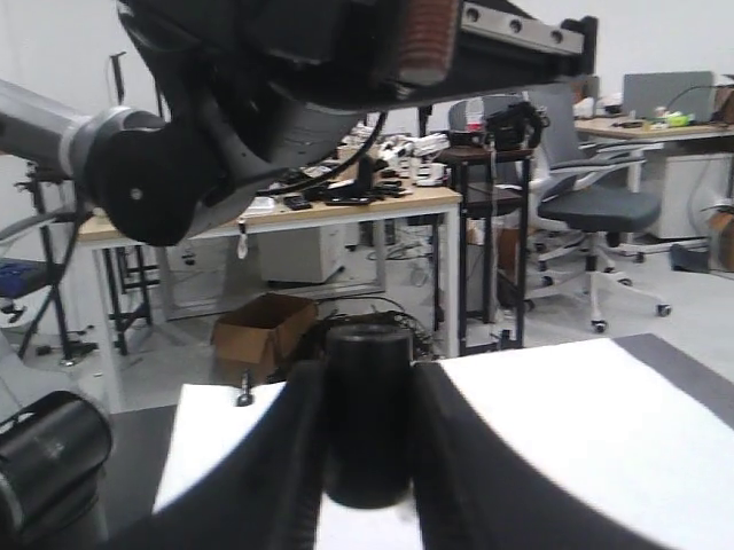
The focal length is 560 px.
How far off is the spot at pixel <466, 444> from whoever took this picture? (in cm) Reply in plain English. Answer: 8.5 cm, roughly.
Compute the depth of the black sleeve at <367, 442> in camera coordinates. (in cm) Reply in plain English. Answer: Roughly 10.8 cm from the viewpoint.
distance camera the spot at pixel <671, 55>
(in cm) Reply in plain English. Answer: Its depth is about 425.8 cm.
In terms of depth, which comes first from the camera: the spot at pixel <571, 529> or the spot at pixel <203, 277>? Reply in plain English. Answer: Going with the spot at pixel <571, 529>.
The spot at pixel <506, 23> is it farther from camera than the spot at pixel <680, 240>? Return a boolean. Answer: False
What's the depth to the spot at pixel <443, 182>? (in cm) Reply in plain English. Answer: Its depth is about 203.8 cm.
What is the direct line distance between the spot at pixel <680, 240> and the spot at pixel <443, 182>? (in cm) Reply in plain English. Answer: 210.1 cm
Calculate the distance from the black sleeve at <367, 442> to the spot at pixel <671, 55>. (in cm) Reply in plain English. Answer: Best guess: 496.4 cm.
